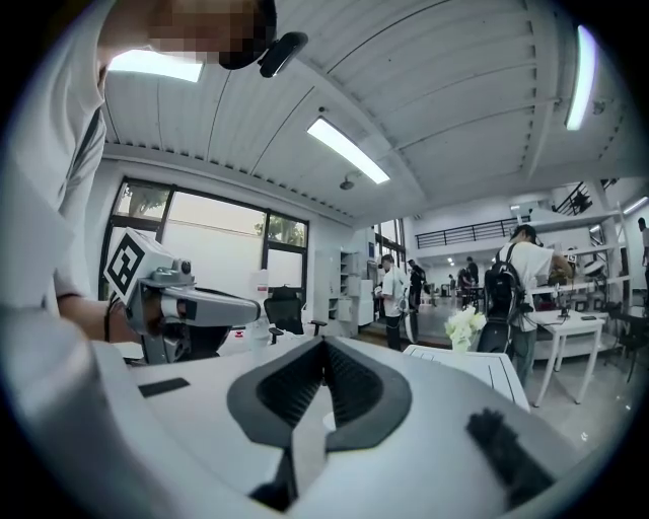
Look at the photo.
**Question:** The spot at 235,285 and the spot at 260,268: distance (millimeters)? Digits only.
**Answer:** 523

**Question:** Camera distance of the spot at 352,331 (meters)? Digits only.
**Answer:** 3.013

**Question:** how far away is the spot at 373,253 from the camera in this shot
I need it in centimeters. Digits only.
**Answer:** 444.6

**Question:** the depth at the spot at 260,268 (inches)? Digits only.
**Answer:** 103.6

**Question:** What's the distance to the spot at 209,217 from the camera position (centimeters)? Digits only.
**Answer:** 213.1

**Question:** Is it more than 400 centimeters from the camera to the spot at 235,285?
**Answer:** no

